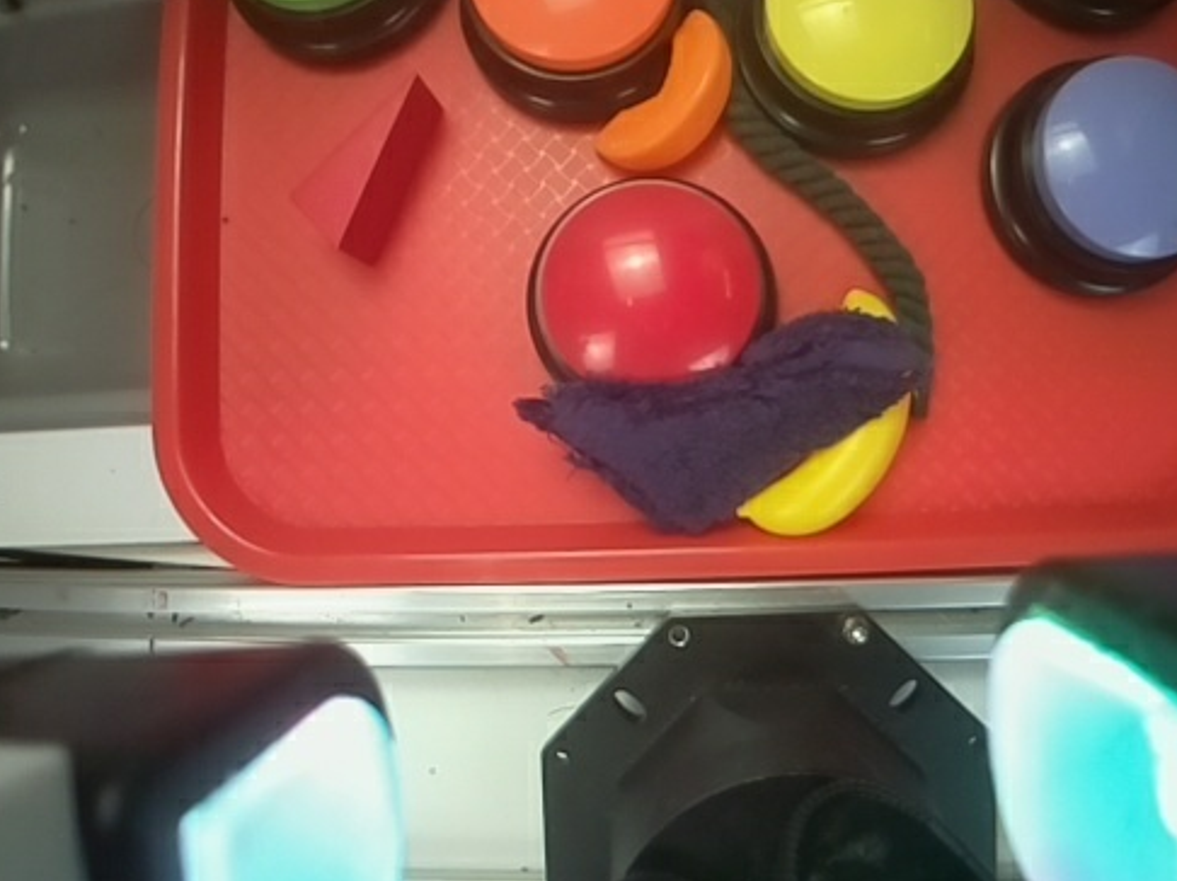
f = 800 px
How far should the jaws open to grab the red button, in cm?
7.7 cm
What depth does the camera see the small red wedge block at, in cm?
26.5 cm
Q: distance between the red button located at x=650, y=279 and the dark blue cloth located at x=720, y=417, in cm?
5.0 cm
